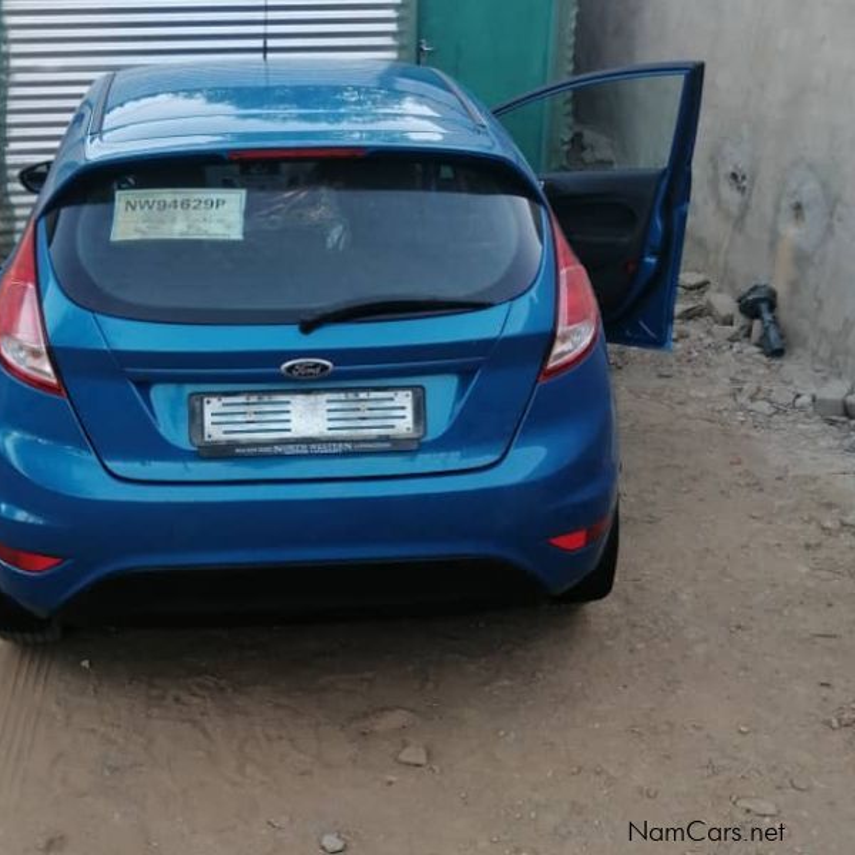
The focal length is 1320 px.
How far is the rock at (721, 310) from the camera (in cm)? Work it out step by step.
Edges: (721, 292), (721, 325)
Actual size ~ 17.2 cm
Apparent size = 325 - 292 = 33 px
Depth = focal length * actual size / apparent size = 1320 * 17.2 / 33 = 688.0 cm
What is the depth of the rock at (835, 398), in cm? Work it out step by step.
Edges: (813, 395), (851, 395)
Actual size ~ 16.8 cm
Apparent size = 851 - 813 = 38 px
Depth = focal length * actual size / apparent size = 1320 * 16.8 / 38 = 583.6 cm
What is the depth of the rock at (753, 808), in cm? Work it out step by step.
Edges: (734, 804), (778, 810)
Actual size ~ 11.0 cm
Apparent size = sqrt((778 - 734)**2 + (810 - 804)**2) = 44 px
Depth = focal length * actual size / apparent size = 1320 * 11.0 / 44 = 330.0 cm
